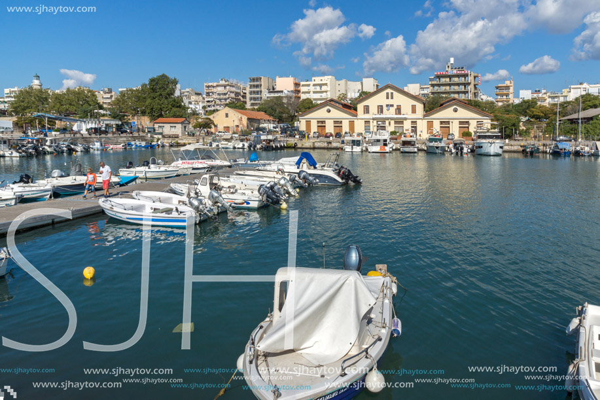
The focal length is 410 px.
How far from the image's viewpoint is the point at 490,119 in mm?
71688

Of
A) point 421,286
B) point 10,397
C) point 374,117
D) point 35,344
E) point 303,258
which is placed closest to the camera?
point 10,397

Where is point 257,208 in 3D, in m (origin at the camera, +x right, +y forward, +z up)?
(-2.29, 22.17, -0.46)

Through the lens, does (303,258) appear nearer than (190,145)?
Yes

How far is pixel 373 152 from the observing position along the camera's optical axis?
210 feet

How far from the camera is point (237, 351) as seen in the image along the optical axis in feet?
28.9

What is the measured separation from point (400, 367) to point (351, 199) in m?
18.0

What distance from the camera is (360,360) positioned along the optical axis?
7109 mm

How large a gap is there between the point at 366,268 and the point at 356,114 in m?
68.5

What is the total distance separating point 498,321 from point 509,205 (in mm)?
15534

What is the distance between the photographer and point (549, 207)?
23047mm

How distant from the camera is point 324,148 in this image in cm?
7288

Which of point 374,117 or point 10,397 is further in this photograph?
point 374,117

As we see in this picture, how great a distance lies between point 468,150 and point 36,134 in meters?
77.8

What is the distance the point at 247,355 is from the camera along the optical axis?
6988 millimetres

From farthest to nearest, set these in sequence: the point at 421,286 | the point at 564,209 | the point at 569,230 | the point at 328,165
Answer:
1. the point at 328,165
2. the point at 564,209
3. the point at 569,230
4. the point at 421,286

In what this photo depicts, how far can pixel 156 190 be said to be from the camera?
2519 centimetres

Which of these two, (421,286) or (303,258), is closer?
(421,286)

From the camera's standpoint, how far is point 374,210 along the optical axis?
22469 mm

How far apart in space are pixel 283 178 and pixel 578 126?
62773 mm

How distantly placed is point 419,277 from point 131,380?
8457 millimetres

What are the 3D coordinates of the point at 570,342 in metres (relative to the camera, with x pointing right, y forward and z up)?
(6.01, 9.13, -3.16)

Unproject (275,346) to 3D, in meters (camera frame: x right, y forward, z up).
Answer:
(-0.43, 7.07, -2.52)
